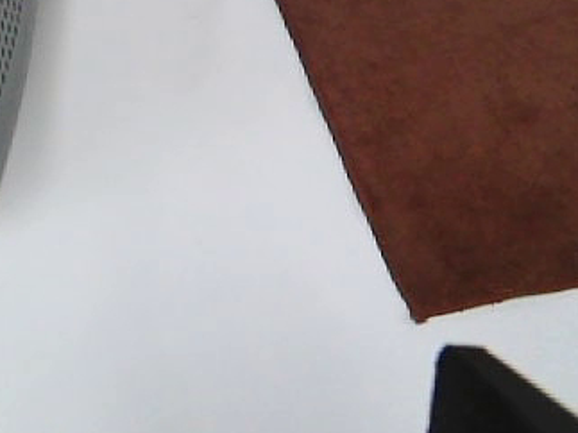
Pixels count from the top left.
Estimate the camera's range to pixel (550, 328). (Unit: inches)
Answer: 16.5 inches
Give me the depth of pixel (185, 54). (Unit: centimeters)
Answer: 52.9 centimeters
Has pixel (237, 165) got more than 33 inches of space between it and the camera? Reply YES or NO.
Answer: NO
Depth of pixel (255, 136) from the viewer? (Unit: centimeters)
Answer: 48.8 centimeters
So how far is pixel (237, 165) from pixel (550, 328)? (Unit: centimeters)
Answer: 17.3 centimeters
